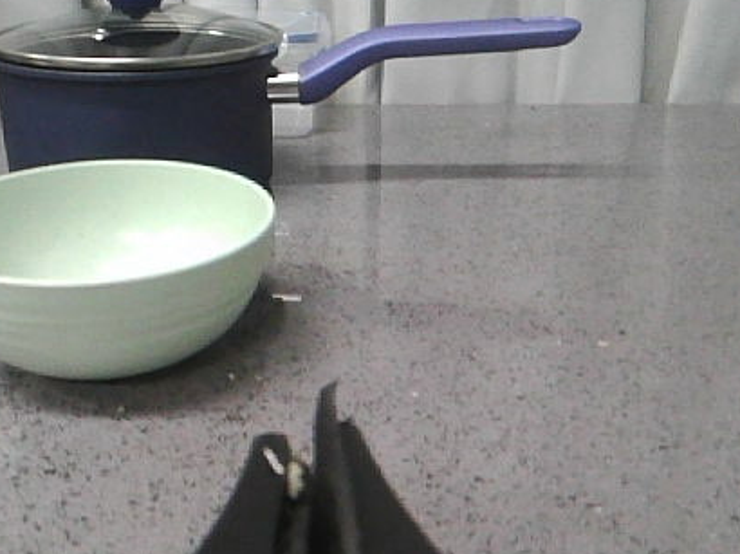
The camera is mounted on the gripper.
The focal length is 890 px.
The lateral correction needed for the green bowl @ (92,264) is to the left.
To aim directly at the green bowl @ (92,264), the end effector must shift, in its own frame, down.
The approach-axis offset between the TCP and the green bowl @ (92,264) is 10.8 inches.
